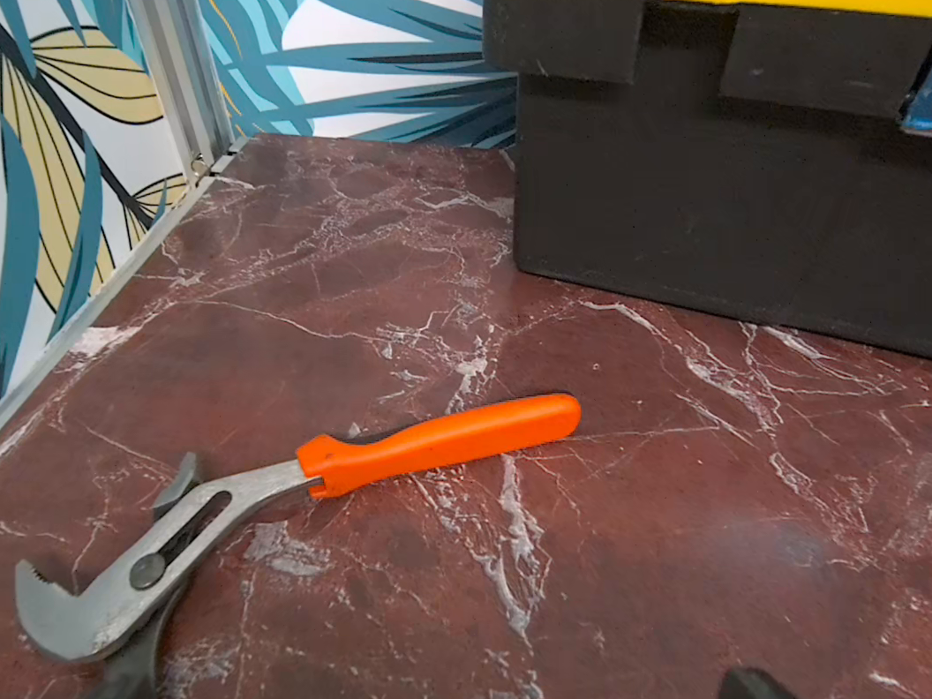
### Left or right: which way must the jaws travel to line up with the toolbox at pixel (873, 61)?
right

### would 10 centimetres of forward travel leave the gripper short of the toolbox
yes

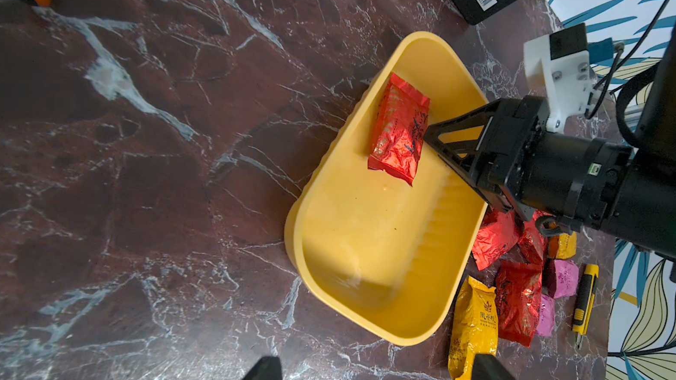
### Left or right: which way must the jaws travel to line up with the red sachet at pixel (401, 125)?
right

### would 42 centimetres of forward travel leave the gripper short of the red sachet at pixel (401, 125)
no

